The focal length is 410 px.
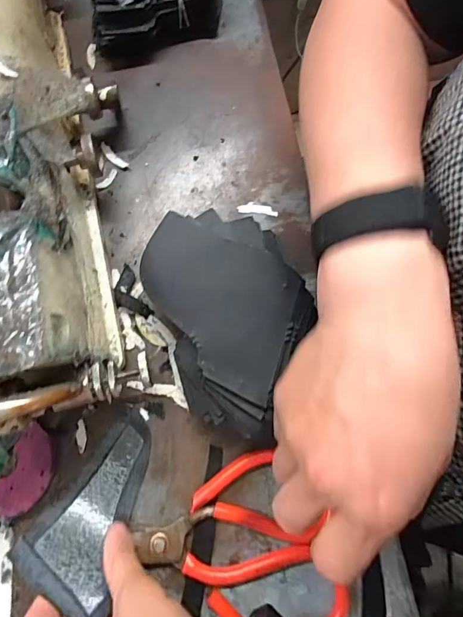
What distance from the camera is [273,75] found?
35.8 cm

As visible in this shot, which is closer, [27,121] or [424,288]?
[424,288]

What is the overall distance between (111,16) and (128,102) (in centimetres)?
7.6

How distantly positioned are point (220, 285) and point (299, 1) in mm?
733

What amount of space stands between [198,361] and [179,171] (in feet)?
0.558

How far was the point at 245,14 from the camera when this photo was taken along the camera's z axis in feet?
1.204

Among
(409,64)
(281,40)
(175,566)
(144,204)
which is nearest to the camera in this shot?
(409,64)

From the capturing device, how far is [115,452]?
0.320 m

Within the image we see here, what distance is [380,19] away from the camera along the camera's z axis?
0.207m

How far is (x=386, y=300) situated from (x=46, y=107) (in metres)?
0.228

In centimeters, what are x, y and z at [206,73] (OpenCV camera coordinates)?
(-2.4, -23.3, 35.8)

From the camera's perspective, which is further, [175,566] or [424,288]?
[175,566]

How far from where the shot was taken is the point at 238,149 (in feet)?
1.168

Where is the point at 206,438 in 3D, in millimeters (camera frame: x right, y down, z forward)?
(-22, 84, 329)

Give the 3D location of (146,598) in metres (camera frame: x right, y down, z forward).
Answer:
(-0.047, 0.138, 0.250)

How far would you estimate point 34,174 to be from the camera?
228 millimetres

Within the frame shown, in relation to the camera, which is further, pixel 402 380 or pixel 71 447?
pixel 71 447

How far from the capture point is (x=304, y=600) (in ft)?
1.061

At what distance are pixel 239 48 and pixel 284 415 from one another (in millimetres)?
336

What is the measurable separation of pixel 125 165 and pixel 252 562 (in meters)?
0.304

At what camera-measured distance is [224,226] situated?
304 mm

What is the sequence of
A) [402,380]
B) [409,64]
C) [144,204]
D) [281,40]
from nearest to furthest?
[402,380] → [409,64] → [144,204] → [281,40]

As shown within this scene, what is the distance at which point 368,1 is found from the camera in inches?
8.18
